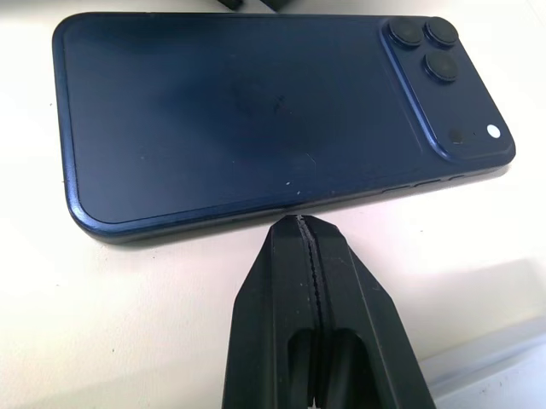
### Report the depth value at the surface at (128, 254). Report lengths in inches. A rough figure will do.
~4in

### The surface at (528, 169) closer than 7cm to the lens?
No

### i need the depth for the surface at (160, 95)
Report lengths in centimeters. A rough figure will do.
~10cm

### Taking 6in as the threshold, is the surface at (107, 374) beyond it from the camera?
No

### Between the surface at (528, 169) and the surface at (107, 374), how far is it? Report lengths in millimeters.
~175mm

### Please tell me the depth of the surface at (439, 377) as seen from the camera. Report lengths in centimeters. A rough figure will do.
~9cm

